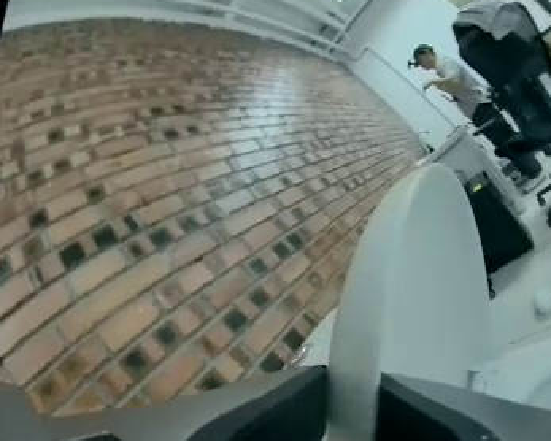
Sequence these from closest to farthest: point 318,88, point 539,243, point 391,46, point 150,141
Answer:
point 150,141 → point 539,243 → point 318,88 → point 391,46

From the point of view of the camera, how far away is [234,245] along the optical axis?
0.60 meters

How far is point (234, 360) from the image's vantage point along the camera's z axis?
1.432 ft

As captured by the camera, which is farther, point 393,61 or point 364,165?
point 393,61

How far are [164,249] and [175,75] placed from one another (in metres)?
0.81

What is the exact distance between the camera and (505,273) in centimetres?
89.4

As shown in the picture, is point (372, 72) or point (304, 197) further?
point (372, 72)

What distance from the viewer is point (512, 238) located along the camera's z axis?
2.891 ft

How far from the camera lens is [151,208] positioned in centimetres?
57.3

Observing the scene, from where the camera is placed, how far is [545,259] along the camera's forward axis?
0.67 metres

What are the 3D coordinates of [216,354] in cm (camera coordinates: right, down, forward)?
(-12.5, 25.3, 43.4)

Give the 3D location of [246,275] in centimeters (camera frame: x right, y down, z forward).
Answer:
(-7.0, 12.7, 56.7)

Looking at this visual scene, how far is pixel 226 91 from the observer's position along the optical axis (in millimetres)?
1034

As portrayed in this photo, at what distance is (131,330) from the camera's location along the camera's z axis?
15.92 inches

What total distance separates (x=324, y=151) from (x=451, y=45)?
249.9 cm

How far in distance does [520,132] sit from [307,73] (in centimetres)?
151.6

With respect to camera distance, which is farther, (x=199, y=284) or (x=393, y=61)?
(x=393, y=61)

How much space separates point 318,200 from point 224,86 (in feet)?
2.27

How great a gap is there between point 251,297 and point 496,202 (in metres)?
1.26

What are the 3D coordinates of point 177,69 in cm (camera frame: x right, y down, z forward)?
(-45.6, -65.4, 99.1)

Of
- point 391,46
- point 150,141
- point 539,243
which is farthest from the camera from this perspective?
point 391,46

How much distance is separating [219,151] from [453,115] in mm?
2731

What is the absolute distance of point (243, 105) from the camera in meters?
1.02
